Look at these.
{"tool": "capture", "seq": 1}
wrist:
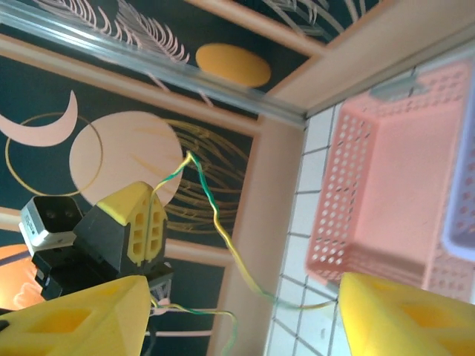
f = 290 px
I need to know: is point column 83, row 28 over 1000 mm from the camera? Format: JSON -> {"result": false}
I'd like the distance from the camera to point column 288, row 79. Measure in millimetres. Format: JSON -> {"result_mm": 677}
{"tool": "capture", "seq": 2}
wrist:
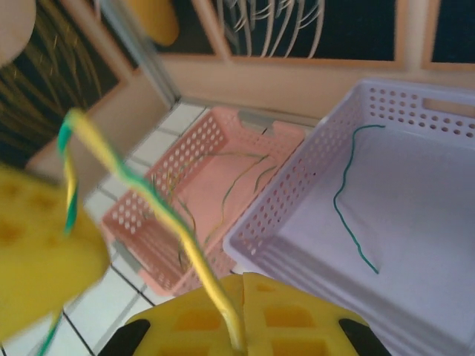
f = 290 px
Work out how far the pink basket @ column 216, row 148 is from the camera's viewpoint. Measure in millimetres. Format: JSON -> {"result_mm": 578}
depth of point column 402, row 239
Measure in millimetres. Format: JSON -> {"result_mm": 357}
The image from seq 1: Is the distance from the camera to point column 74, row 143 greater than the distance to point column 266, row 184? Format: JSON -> {"result": false}
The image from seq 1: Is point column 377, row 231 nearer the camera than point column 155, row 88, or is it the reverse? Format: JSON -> {"result": "point column 377, row 231"}
